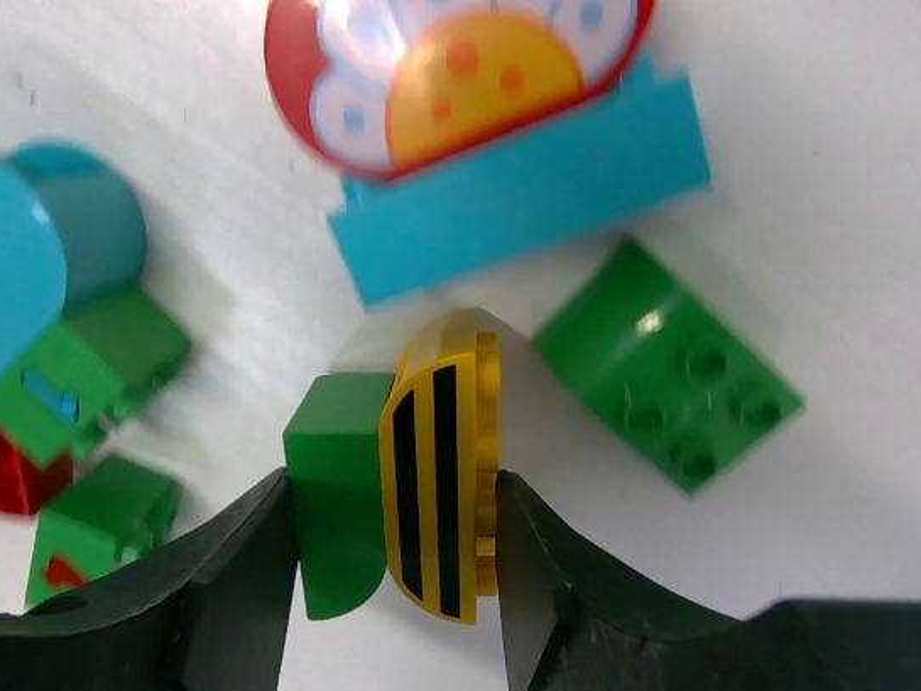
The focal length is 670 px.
Operator: Which half of the picture would contain the green brick located at (634, 345), right or left, after a flip that keeps the left and right edges where they are?
A. left B. right
Robot: B.
Operator: If this photo were rotated 180 degrees, which side would the green brick located at (634, 345) be on, left or right?
A. right B. left
Robot: B.
